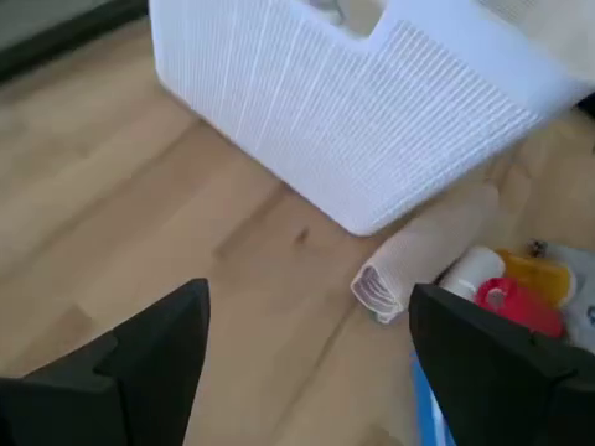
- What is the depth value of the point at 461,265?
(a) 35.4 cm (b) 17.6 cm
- a
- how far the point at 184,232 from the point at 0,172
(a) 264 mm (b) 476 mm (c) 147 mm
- c
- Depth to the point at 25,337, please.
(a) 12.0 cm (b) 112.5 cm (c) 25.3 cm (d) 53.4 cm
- c
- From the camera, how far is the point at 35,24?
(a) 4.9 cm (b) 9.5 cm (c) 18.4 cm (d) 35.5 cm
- d
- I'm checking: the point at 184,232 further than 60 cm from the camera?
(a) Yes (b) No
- b
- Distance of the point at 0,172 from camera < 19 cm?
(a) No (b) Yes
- a
